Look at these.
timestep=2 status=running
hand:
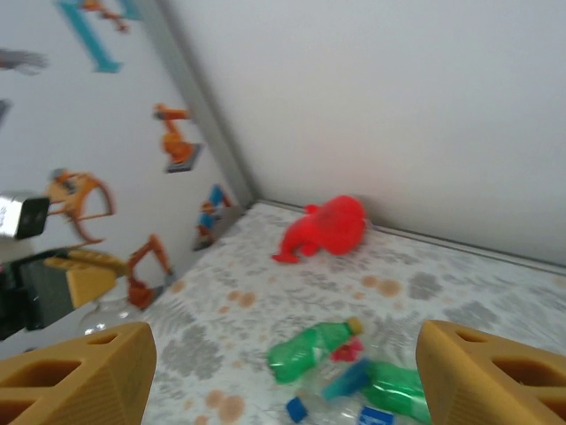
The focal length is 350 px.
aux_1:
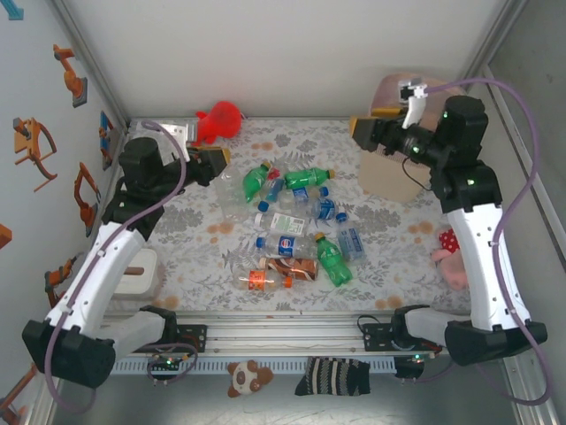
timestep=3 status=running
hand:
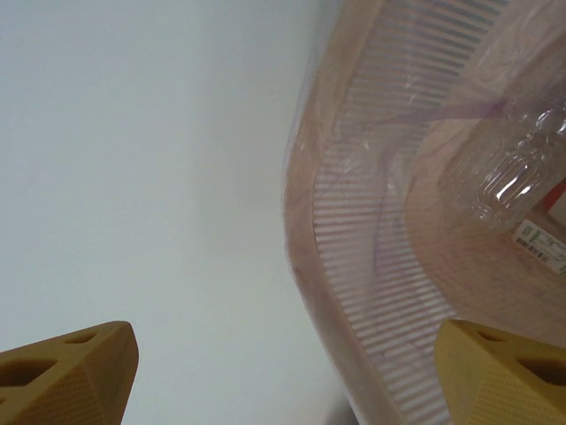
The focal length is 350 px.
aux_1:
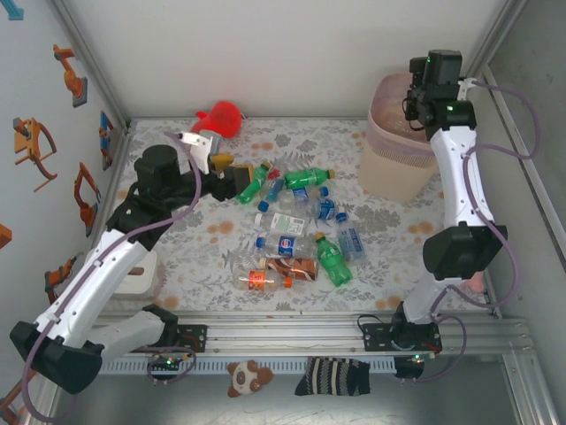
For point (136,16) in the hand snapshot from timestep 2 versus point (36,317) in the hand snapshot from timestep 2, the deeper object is point (136,16) in the hand snapshot from timestep 2.
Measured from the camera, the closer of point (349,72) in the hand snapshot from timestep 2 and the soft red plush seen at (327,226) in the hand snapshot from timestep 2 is point (349,72) in the hand snapshot from timestep 2.
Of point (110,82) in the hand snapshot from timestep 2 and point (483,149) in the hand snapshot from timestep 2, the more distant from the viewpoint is point (110,82) in the hand snapshot from timestep 2.
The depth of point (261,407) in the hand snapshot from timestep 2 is 55.0 centimeters.
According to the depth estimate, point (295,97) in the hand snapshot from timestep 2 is 73.5 centimeters from the camera.
